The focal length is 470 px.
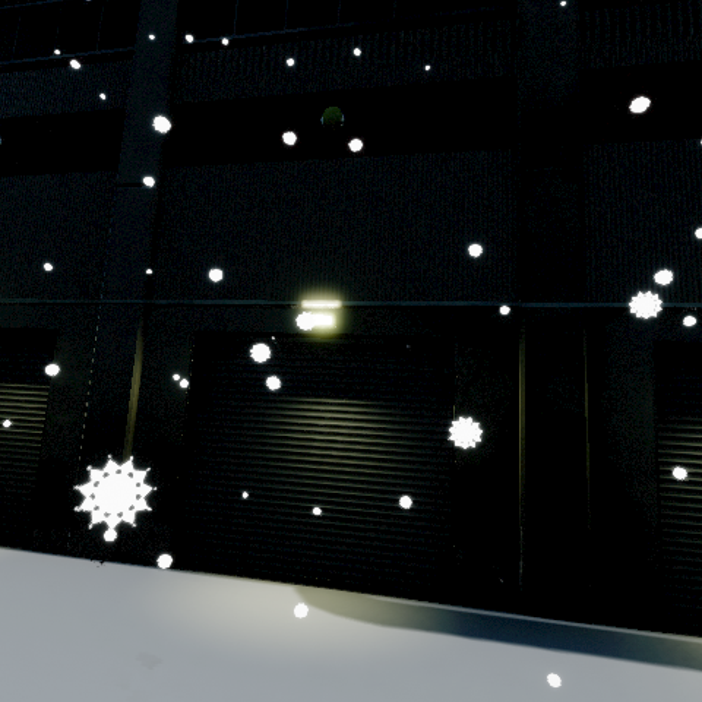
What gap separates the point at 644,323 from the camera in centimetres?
806

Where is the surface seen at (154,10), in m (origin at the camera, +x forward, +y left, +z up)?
(10.23, 4.41, 7.52)

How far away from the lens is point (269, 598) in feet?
23.1

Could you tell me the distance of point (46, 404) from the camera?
945cm

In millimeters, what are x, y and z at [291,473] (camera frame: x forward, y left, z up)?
(8603, 1142, -2291)

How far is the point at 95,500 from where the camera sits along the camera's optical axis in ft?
2.67

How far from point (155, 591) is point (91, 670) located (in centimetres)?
243

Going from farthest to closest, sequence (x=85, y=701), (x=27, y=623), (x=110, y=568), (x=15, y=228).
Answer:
(x=15, y=228)
(x=110, y=568)
(x=27, y=623)
(x=85, y=701)

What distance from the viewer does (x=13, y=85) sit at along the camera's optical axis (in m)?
10.6

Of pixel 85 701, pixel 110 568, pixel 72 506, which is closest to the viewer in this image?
pixel 85 701

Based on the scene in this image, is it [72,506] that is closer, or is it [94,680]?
[94,680]

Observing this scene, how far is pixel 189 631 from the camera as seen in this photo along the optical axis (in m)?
5.68

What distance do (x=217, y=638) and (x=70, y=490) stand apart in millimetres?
5033

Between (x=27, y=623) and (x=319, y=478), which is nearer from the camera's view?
(x=27, y=623)

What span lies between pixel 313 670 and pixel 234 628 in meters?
1.42

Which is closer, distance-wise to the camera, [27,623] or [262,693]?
[262,693]

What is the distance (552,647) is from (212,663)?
170 inches

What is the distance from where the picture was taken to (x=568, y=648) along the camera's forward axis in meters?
6.21

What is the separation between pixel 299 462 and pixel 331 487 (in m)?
0.75

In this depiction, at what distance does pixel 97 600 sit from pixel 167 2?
1192 cm

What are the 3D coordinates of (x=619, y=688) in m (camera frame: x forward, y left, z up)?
(5.30, -2.91, -3.71)

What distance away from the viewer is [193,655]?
5.07 meters

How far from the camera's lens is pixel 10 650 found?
4.80m
